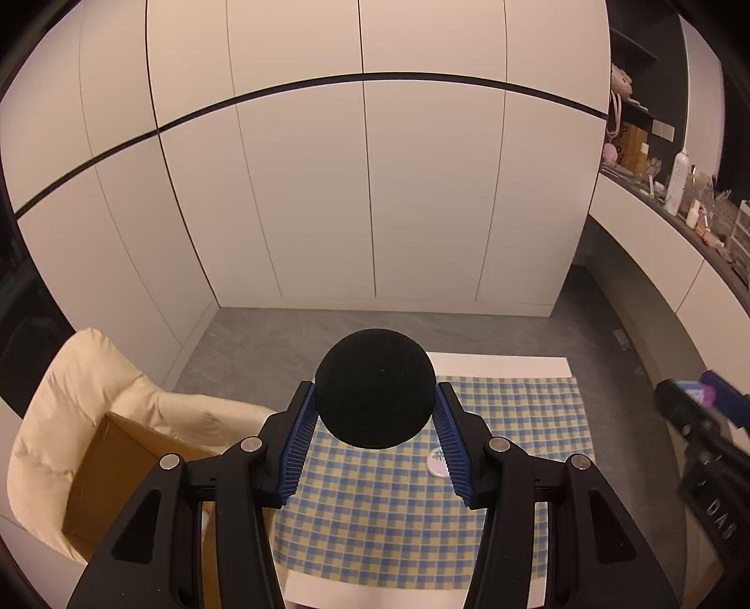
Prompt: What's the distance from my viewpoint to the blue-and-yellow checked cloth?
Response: 0.391 meters.

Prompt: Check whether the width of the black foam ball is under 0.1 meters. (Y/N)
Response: Y.

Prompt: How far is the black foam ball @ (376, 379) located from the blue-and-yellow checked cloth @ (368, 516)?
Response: 0.409 meters.

